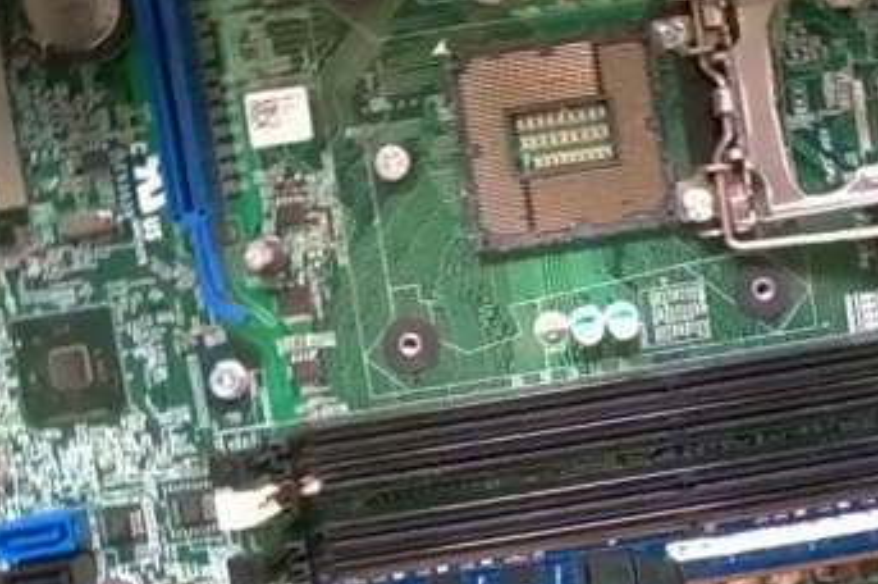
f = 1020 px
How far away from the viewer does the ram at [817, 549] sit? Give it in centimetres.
18.5 cm.
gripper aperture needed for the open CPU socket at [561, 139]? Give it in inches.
1.6 in.
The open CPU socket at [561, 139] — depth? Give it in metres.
0.211 m.
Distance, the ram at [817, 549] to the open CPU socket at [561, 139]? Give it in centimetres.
9.5 cm.
